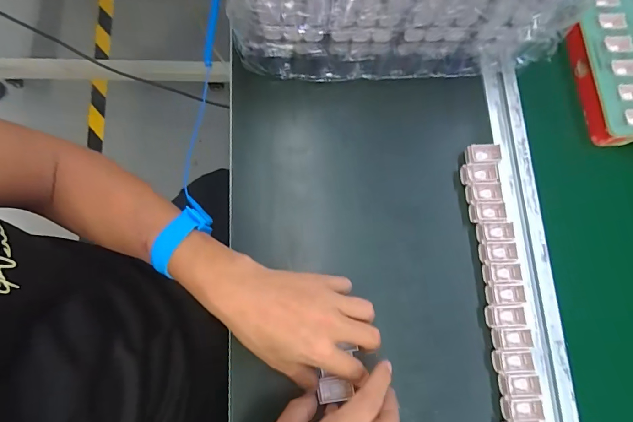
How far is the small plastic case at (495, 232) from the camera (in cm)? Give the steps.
Edges: (475, 233), (514, 231)
True size ≈ 4.0 cm
Apparent size = √((514 - 475)² + (233 - 231)²) = 39 px
Focal length ≈ 370 px
Depth = focal length × true size / apparent size = 370 × 4.0 / 39 = 37.9 cm
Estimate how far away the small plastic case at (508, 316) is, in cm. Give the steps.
Edges: (485, 317), (525, 314)
True size ≈ 4.1 cm
Apparent size = √((525 - 485)² + (317 - 314)²) = 40 px
Depth = focal length × true size / apparent size = 370 × 4.1 / 40 = 37.9 cm
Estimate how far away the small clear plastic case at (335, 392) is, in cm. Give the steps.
Edges: (317, 390), (354, 390)
True size ≈ 3.6 cm
Apparent size = 354 - 317 = 37 px
Depth = focal length × true size / apparent size = 370 × 3.6 / 37 = 36.0 cm
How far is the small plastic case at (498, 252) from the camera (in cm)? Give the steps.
Edges: (478, 253), (517, 252)
True size ≈ 4.1 cm
Apparent size = √((517 - 478)² + (253 - 252)²) = 39 px
Depth = focal length × true size / apparent size = 370 × 4.1 / 39 = 38.9 cm
